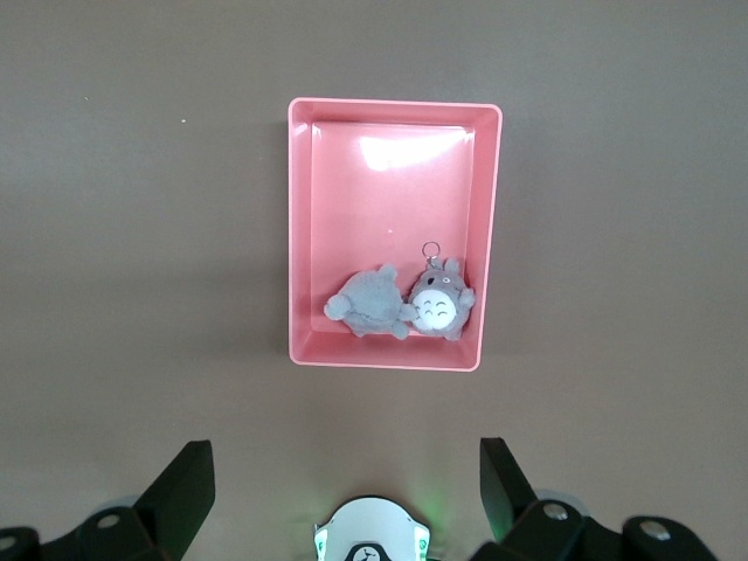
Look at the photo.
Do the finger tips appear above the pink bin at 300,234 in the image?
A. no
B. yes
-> A
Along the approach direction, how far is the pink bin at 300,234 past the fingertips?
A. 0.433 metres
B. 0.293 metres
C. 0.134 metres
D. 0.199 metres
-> A
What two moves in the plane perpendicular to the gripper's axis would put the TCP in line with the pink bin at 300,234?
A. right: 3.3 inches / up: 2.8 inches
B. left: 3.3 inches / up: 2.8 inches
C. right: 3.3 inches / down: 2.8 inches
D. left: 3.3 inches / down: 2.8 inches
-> B
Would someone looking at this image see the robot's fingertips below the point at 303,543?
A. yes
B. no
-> B
